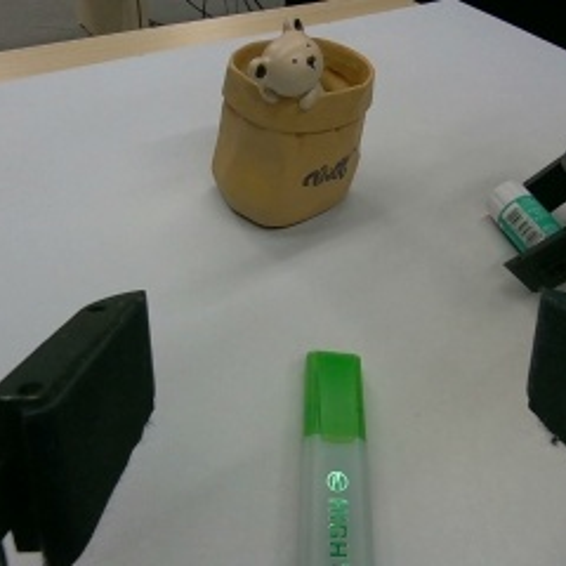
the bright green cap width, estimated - 2.3 cm.
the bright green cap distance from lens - 20.2 cm.
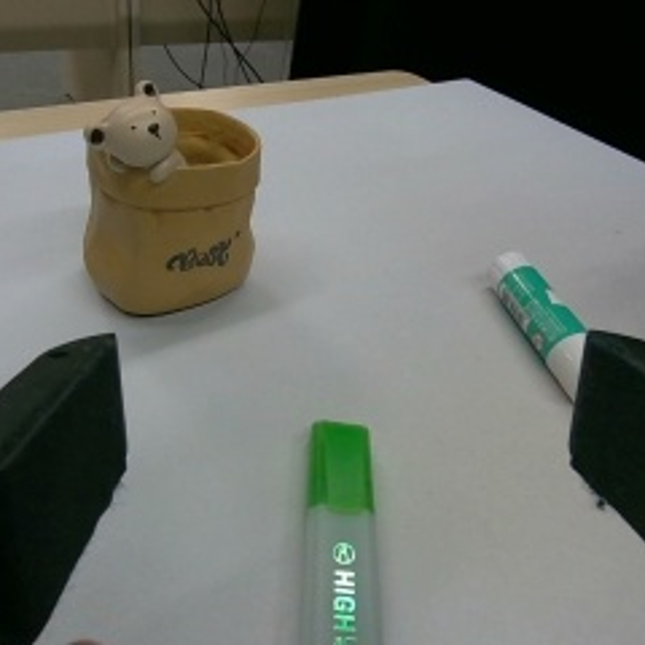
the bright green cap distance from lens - 20.9 cm.
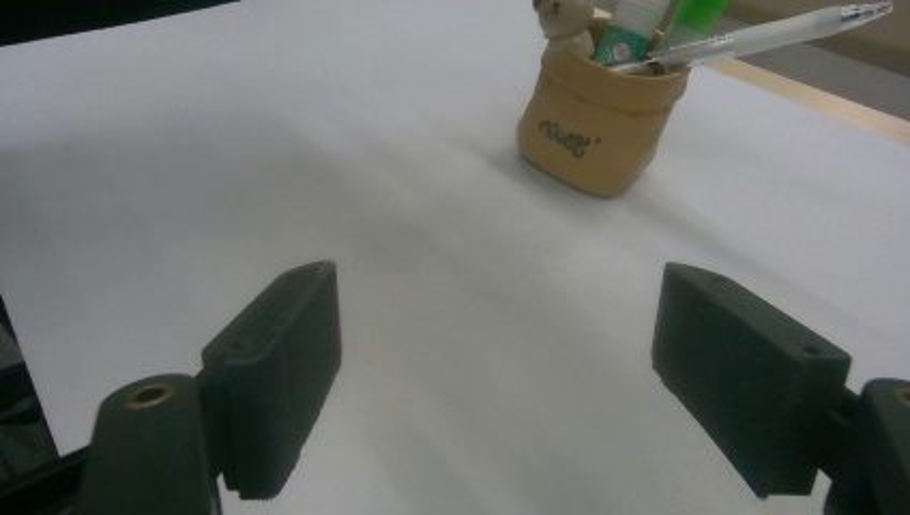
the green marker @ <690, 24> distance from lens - 22.8 cm.
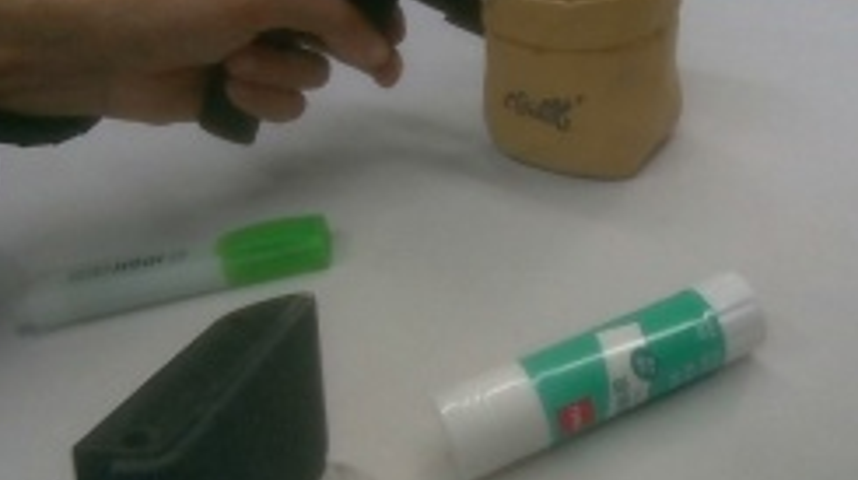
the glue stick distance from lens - 20.2 cm.
